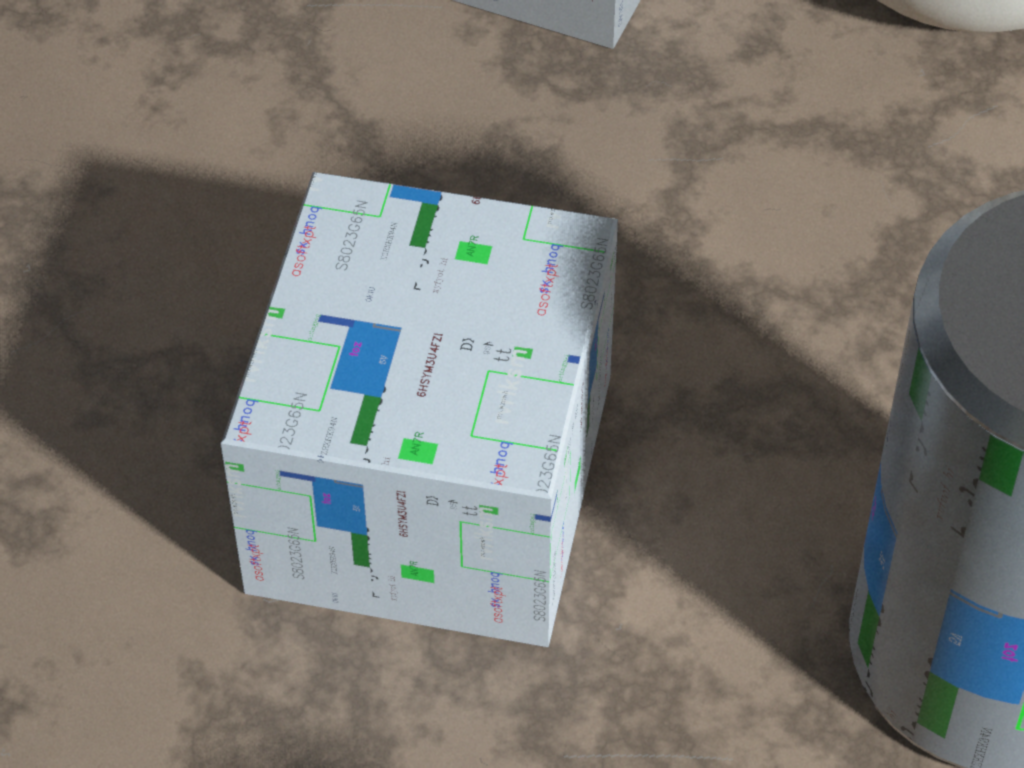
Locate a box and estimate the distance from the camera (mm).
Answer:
[423,407], 528 mm

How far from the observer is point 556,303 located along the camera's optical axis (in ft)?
1.79

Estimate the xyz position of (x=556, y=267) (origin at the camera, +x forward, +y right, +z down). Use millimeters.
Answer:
(551, 10, -25)

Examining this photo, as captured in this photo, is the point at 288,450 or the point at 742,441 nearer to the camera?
the point at 288,450

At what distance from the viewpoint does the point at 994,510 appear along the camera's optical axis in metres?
0.47

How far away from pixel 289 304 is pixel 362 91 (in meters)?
0.13

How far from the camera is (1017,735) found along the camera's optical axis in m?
0.53

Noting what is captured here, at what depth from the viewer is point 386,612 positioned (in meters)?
0.56

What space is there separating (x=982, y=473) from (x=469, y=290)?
0.433ft

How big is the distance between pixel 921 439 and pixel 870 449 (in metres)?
0.12

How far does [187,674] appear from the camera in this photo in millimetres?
559

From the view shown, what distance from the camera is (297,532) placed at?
1.789 ft

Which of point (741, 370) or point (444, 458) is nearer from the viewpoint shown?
point (444, 458)

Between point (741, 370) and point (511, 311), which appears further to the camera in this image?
point (741, 370)

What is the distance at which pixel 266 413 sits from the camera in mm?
528

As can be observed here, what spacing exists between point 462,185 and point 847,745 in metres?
0.18

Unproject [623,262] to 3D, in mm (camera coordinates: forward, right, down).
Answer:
(629, 28, -30)

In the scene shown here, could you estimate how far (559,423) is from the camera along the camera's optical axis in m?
0.53
